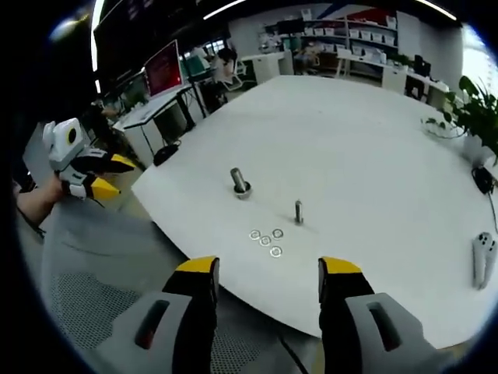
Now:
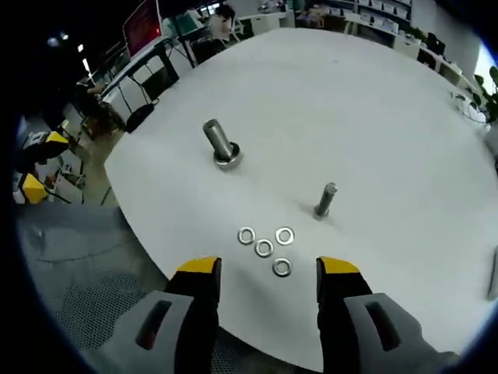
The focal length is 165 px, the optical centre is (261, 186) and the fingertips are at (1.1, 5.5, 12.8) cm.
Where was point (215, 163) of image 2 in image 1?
[234, 193]
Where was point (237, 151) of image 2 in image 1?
[249, 187]
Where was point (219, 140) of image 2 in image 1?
[239, 180]
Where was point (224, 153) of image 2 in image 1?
[242, 187]
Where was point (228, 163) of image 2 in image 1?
[243, 194]
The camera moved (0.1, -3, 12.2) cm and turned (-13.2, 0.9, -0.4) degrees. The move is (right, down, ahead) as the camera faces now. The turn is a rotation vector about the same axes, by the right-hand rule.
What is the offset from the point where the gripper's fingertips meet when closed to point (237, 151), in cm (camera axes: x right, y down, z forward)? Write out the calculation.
Match in image 1: (249, 187)
Lens distortion: small
Corrected for the turn = (249, 187) rotated by (13.2, -0.9, 0.4) degrees = (246, 148)
Shift in x = 246 - 237 = 9 px, too small to triangulate
Depth ≈ 19.9 cm
Right of the camera = (x - centre x) × depth / focal length = (237 - 261) × 19.9 / 165 = -2.9 cm
Down from the camera = (y - centre y) × depth / focal length = (151 - 186) × 19.9 / 165 = -4.2 cm
From the fingertips = (right, down, depth) - fingertips = (-2.9, -4.2, 19.9) - (1.1, 5.5, 12.8) = (-4.0, -9.7, 7.1) cm
If I closed now, would that point be between the fingertips? no
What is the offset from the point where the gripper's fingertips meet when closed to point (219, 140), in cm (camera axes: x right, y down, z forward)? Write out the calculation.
Match in image 1: (239, 180)
Lens distortion: too large to triangulate
Depth ≈ 17.2 cm
Right of the camera ≈ -4.6 cm
Down from the camera ≈ -5.1 cm
From the fingertips = (right, down, depth) - fingertips = (-4.6, -5.1, 17.2) - (1.1, 5.5, 12.8) = (-5.7, -10.6, 4.4) cm
If I closed now, would that point be between the fingertips? no
